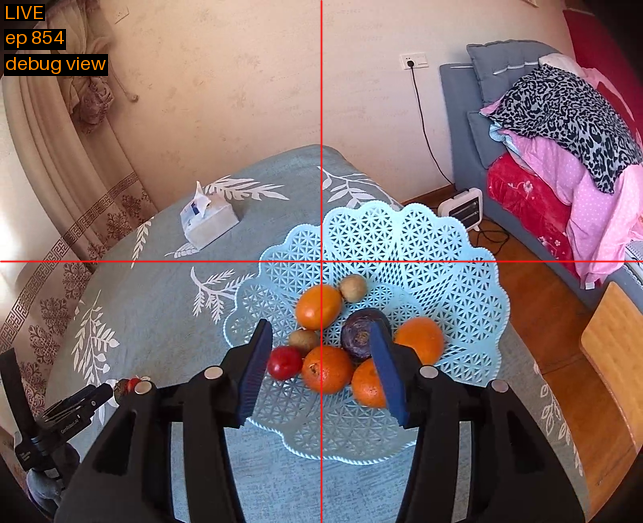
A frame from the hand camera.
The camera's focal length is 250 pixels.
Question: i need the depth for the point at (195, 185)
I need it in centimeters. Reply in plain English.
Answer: 107.3 centimeters, roughly.

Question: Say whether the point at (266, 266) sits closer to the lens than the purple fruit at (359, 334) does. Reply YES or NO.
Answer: NO

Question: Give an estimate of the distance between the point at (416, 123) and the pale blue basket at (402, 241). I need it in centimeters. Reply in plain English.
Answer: Roughly 127.4 centimeters.

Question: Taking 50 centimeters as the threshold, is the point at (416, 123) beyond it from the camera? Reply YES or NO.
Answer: YES

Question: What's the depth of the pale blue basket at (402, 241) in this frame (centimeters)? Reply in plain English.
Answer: Somewhere near 22.2 centimeters.

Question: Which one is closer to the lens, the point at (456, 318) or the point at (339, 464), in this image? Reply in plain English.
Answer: The closer one is the point at (339, 464).

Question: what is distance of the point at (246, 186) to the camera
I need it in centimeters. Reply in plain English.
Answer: Somewhere near 51.1 centimeters.

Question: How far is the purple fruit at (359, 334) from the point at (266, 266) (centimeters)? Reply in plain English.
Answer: Approximately 11.1 centimeters.

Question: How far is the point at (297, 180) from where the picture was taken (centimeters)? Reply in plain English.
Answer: Looks like 45.9 centimeters.

